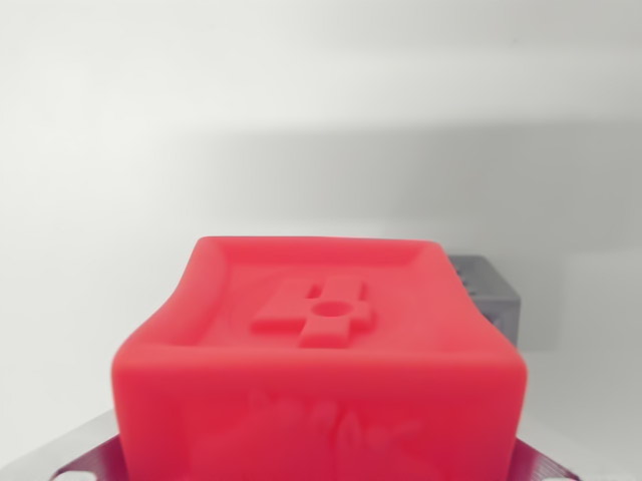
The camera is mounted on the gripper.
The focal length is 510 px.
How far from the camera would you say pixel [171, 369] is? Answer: 2.7 in.
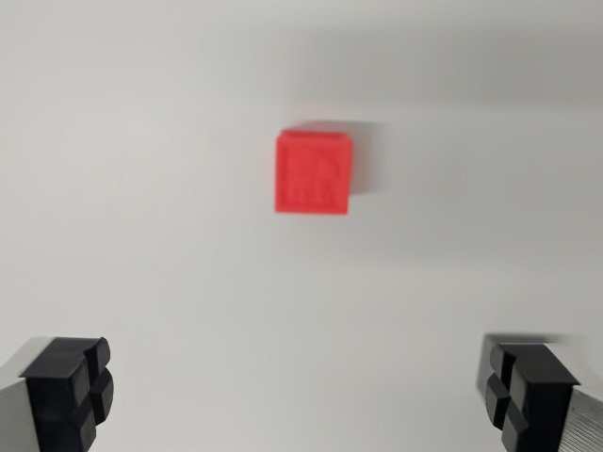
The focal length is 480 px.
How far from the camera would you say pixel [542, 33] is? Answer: 14.2 in.
